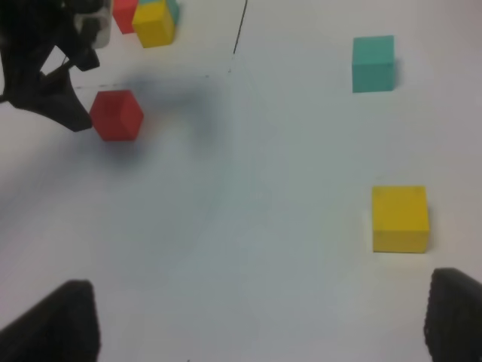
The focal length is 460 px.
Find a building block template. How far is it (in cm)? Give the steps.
Position in the image: (146, 15)
Edge pixels: (133, 27), (172, 21)
Span in pixels = sqrt((172 - 133)**2 + (27 - 21)**2) = 39 px
Actual span ~ 4.8 cm
Depth = focal length * actual span / span in pixels = 460 * 4.8 / 39 = 56.6 cm
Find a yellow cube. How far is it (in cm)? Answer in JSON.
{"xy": [401, 218], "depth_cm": 33.6}
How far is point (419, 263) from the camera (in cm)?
34.7
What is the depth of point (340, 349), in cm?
32.0
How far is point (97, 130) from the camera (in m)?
0.470
